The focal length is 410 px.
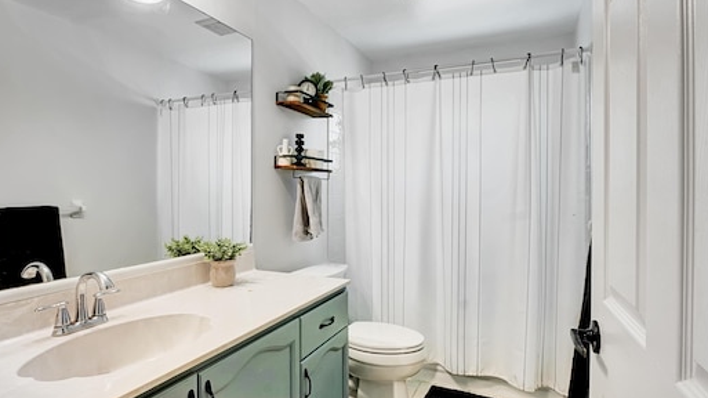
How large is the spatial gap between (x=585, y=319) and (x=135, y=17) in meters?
2.06

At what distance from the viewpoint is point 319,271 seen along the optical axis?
2502 mm

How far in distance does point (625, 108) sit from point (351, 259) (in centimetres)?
219

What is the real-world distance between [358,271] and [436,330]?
630 mm

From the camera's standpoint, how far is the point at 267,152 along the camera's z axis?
87.7 inches

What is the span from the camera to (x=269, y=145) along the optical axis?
2249mm

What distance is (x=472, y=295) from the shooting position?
250 cm

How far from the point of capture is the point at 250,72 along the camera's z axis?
2079 millimetres

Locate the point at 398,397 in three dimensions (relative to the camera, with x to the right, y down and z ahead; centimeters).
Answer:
(23, 103, 217)

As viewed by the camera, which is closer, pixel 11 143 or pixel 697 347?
pixel 697 347

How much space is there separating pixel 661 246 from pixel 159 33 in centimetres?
180

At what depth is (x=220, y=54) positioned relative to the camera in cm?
195

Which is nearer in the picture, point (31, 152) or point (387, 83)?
point (31, 152)

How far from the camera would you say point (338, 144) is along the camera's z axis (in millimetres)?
2840

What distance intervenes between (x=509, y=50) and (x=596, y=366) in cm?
287

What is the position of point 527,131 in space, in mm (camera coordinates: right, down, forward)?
(1011, -390, 2346)

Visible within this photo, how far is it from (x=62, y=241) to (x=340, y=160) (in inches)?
69.1

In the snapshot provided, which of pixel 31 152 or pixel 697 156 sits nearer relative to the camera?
pixel 697 156

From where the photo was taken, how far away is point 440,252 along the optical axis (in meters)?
2.57

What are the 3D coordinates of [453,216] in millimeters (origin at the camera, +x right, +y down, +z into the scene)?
(618, 105, 2534)

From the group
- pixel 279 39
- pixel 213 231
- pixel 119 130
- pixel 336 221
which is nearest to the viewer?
pixel 119 130

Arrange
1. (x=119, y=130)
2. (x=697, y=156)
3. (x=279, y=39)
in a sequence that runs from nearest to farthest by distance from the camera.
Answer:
(x=697, y=156) → (x=119, y=130) → (x=279, y=39)

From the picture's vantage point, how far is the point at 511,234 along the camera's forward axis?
94.7 inches
